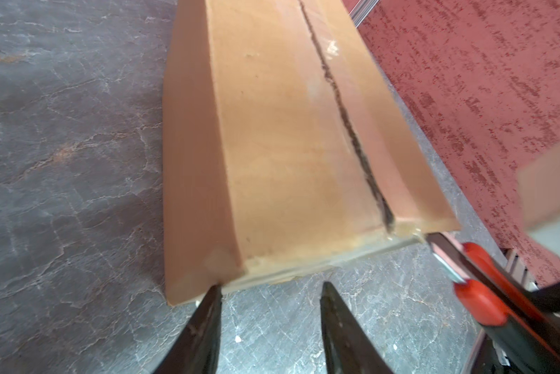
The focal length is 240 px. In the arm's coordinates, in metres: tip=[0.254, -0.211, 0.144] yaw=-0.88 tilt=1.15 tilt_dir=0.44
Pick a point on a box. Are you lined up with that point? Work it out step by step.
Box: at (284, 114)
Going straight down, the gripper lands at: (187, 321)
Gap right in the picture ≈ -0.008 m (as if seen from straight overhead; perspective puts the point's pixel right of the landing spot)
Gap up in the picture ≈ 0.064 m
Picture right, in the arm's axes = (cos(yaw), sin(yaw)) = (cos(-0.88), sin(-0.88)) = (0.637, -0.771)
Picture up, in the arm's axes = (-sin(yaw), cos(yaw)) = (0.771, 0.637)
Move = gap right * picture right + gap up * picture up = -0.008 * (0.637, -0.771) + 0.064 * (0.771, 0.637) = (0.044, 0.047) m
Target = tip + move = (0.254, -0.211) + (0.044, 0.047) = (0.298, -0.164) m
Length of the move = sqrt(0.044^2 + 0.047^2) = 0.064 m
Lined up (within 0.02 m)? 0.064 >= 0.02, so no
